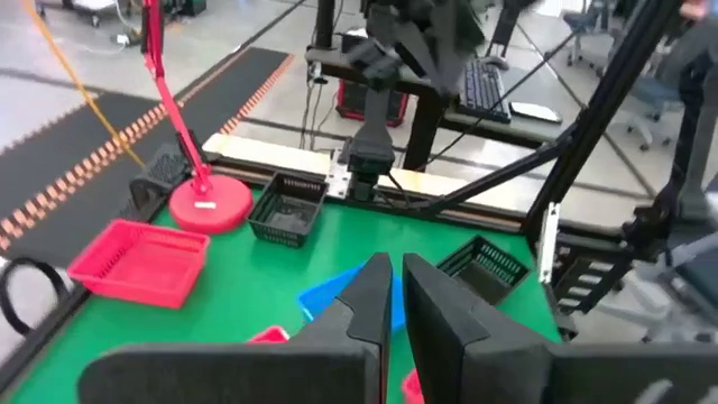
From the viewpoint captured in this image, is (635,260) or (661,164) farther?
(661,164)

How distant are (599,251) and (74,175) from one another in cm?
226.9

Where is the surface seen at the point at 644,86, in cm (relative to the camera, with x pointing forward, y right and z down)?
(317.6, 249.7, -104.7)

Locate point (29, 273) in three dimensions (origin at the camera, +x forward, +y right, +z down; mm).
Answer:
(1382, -1278, 261)

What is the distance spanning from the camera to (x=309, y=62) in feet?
3.390

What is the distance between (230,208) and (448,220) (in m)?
0.431

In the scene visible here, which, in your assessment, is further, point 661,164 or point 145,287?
point 661,164

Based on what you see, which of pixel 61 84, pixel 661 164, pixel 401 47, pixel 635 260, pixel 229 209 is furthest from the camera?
pixel 661 164

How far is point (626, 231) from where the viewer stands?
79.1 centimetres

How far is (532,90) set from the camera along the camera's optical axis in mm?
3634

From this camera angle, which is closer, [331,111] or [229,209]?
[229,209]

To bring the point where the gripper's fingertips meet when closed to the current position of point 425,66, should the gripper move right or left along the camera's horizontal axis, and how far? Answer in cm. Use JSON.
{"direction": "right", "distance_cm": 4.7}

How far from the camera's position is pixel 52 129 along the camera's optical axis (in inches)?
82.77

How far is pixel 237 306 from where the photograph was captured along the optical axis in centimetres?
54.3

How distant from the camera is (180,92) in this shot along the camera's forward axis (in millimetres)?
2717

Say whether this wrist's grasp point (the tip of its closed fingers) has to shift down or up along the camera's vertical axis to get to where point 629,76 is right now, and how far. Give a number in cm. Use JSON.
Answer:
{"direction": "up", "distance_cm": 21.4}

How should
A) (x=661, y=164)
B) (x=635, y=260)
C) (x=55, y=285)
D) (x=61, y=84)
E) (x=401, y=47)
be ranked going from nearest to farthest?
(x=401, y=47), (x=635, y=260), (x=55, y=285), (x=61, y=84), (x=661, y=164)

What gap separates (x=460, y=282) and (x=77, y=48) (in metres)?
3.710

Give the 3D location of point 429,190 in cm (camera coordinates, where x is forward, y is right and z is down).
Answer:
(83.7, 15.4, -3.5)

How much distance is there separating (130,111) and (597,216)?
10.273 ft

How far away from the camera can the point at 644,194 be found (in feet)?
8.602

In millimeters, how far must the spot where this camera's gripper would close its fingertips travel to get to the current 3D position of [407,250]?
584

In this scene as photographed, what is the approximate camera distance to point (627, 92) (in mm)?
562

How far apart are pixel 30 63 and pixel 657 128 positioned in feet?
17.279

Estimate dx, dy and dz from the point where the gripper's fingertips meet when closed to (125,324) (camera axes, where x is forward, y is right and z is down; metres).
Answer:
(0.388, -0.338, 0.146)

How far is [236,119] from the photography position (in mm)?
2555

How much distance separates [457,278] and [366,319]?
2.022 feet
